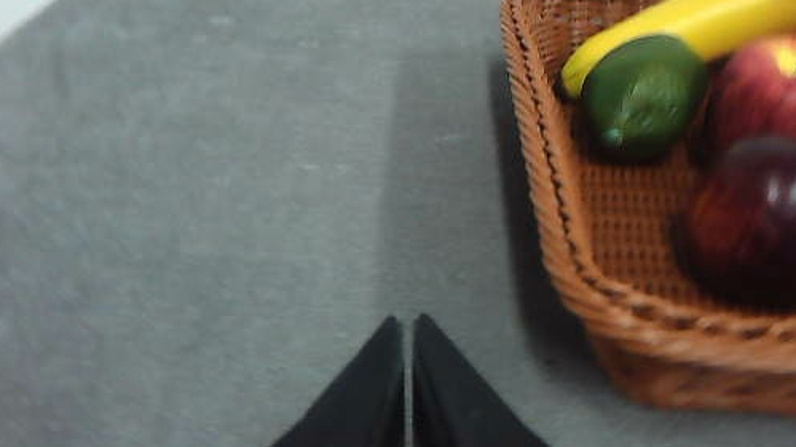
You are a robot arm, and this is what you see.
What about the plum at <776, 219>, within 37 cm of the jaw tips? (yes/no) Yes
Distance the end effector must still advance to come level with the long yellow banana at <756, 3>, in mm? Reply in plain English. To be level with the long yellow banana at <756, 3>, the gripper must still advance 292 mm.
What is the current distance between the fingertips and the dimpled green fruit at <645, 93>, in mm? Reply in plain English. The dimpled green fruit at <645, 93> lies roughly 253 mm from the fingertips.
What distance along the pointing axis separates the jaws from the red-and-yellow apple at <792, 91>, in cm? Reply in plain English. Along the tool axis, the red-and-yellow apple at <792, 91> sits beyond the tool tip by 20.0 cm.
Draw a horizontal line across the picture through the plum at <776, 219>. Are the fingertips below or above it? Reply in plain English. In the picture, the fingertips are below the plum at <776, 219>.
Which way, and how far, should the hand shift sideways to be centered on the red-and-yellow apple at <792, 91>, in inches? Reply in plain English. Centering the tool tip on the red-and-yellow apple at <792, 91> calls for a sideways translation of 6.4 in to the right.
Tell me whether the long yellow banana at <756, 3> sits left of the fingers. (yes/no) No
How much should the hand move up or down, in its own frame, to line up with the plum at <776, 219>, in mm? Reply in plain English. The up/down offset of the plum at <776, 219> from the tool axis, in the gripper's own frame, is 38 mm down.
